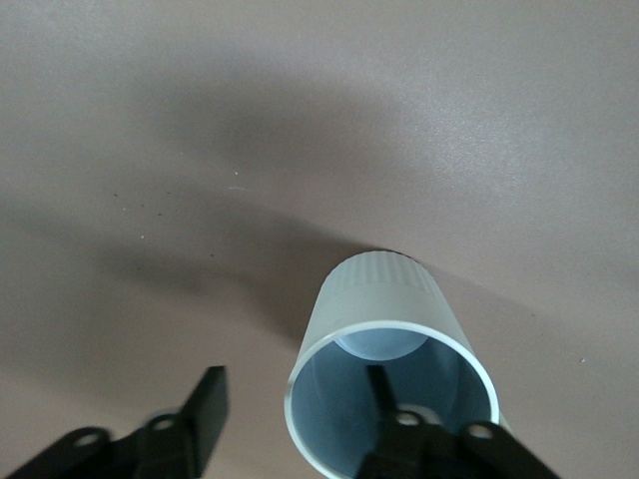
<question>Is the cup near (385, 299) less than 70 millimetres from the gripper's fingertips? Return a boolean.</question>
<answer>True</answer>
